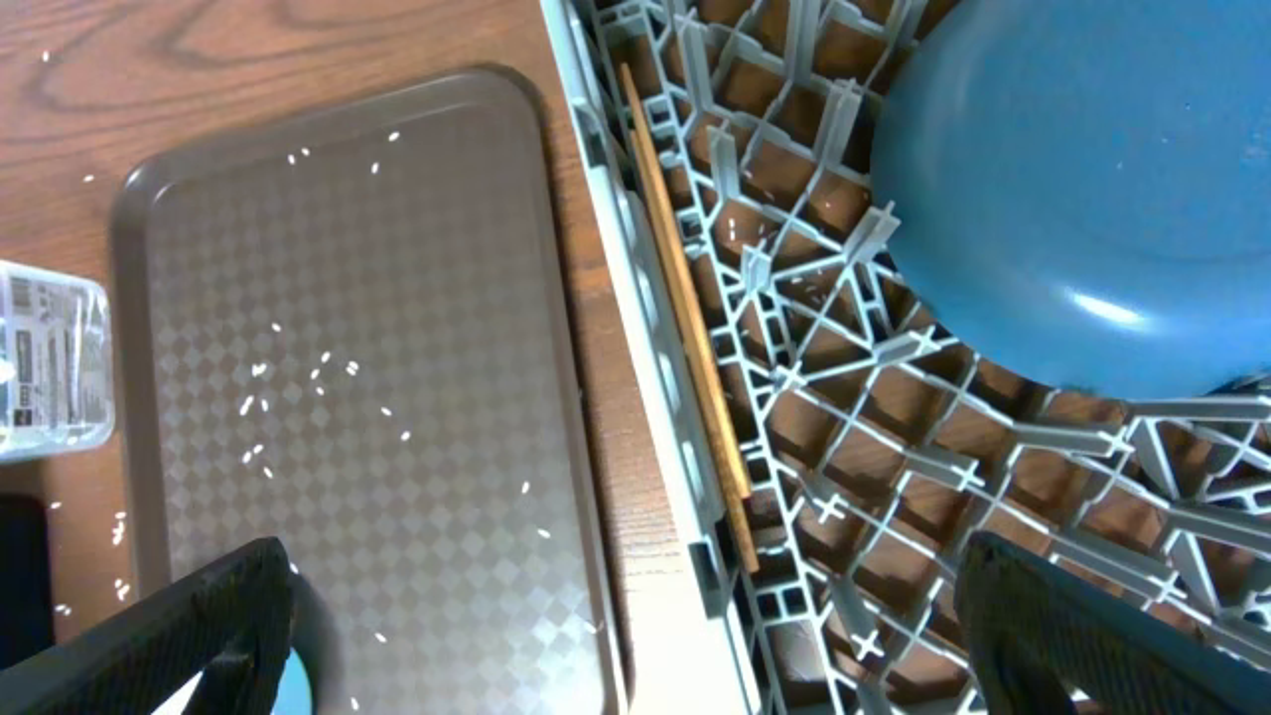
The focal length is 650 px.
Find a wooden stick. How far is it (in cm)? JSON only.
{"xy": [735, 479], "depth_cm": 31.6}
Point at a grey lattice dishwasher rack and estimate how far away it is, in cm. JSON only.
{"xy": [1162, 463], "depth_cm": 29.4}
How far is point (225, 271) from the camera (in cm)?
41.4
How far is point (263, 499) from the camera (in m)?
0.396
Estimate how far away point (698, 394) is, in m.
0.331
